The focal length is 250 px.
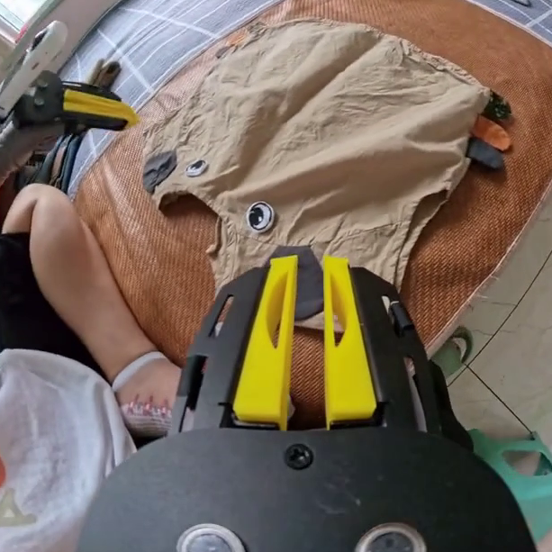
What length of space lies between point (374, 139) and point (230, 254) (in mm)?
283

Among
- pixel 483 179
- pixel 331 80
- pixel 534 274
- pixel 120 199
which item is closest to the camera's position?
pixel 483 179

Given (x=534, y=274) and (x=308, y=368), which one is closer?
(x=308, y=368)

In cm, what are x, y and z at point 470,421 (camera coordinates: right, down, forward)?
(80.9, 65.4, 78.0)

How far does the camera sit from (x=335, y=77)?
369 millimetres

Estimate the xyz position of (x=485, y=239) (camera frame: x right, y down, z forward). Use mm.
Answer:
(291, -49, 273)

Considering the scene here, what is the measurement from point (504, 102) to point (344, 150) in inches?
12.59

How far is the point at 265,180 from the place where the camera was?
38.5cm

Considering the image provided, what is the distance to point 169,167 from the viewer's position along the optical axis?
46.9cm

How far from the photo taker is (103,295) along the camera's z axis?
0.449m

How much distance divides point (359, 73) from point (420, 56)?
5.84 inches

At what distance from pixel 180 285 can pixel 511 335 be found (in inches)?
48.02

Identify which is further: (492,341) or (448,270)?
(492,341)

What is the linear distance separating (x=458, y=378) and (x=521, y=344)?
334mm

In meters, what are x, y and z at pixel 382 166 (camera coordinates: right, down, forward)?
(0.151, -0.161, 0.326)

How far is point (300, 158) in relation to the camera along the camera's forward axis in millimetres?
373

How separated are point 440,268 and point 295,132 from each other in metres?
0.310

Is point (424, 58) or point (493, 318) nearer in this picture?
point (424, 58)

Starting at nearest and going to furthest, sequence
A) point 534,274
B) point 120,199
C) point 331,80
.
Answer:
point 331,80 → point 120,199 → point 534,274

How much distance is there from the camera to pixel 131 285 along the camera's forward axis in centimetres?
47.0

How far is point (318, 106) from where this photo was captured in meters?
0.368

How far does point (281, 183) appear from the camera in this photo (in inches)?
14.79

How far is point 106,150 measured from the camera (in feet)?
1.956
